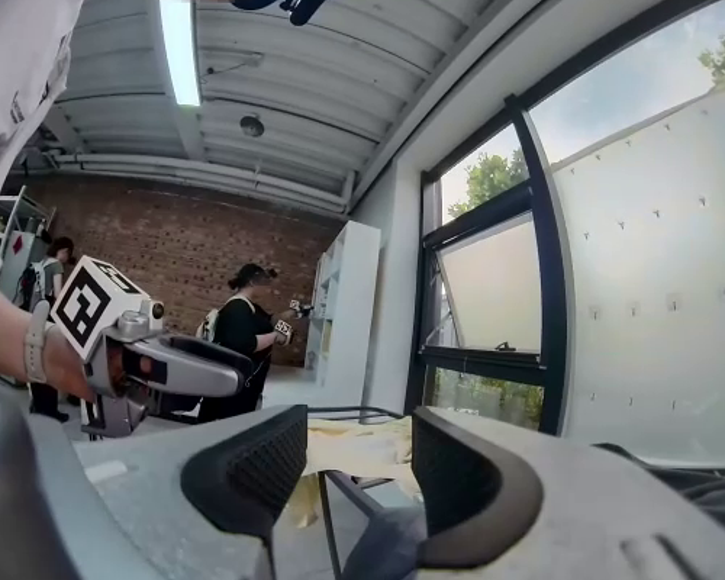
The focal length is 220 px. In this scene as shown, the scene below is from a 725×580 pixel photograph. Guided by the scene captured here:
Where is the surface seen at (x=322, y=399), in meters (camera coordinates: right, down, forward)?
(-0.238, 0.654, 1.218)

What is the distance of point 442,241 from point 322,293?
1117 millimetres

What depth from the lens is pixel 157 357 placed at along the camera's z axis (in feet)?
0.45

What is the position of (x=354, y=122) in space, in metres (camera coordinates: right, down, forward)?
(-0.066, -1.550, 1.788)

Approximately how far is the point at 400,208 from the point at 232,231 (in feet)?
6.20

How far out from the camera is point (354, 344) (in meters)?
1.35

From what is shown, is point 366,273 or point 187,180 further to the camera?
point 187,180

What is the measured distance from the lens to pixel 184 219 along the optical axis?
210.7cm

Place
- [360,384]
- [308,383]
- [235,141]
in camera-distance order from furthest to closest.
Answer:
[235,141]
[308,383]
[360,384]

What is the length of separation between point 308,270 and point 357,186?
112.8cm

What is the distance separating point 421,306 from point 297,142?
2041 millimetres

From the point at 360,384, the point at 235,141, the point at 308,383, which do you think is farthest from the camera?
the point at 235,141

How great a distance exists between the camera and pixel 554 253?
29.04 inches

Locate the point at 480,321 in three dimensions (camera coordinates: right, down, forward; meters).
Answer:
(0.748, 0.191, 1.296)

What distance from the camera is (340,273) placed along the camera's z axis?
143.3 centimetres

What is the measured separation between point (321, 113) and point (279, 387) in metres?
2.27

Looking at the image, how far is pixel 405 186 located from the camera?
5.769ft

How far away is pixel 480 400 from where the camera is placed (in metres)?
1.07

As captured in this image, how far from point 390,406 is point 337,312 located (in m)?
0.74

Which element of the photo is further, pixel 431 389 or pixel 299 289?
pixel 299 289

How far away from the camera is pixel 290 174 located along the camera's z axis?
2.55 meters

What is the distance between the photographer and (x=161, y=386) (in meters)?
0.14

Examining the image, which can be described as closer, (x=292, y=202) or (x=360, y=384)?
(x=360, y=384)
